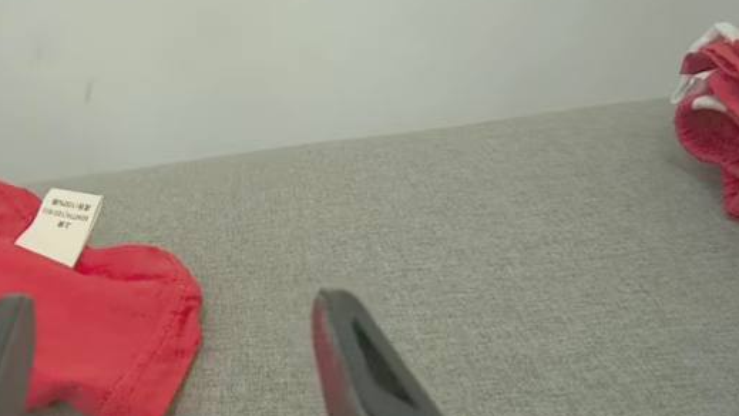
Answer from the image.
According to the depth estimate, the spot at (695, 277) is 11.3 inches from the camera.
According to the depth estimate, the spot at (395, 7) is 22.5 inches from the camera.
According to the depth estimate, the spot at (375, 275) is 11.3 inches from the camera.
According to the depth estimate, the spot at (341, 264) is 11.6 inches from the camera.
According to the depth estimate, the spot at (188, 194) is 14.3 inches from the camera.
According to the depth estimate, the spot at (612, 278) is 11.3 inches from the camera.
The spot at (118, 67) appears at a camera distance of 21.6 inches.
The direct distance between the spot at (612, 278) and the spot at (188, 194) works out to 8.0 inches.
